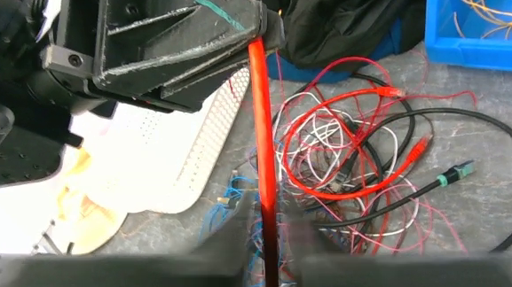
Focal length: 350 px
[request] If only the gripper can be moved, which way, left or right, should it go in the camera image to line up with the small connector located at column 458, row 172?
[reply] right
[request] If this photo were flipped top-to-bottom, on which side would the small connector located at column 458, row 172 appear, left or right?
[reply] right
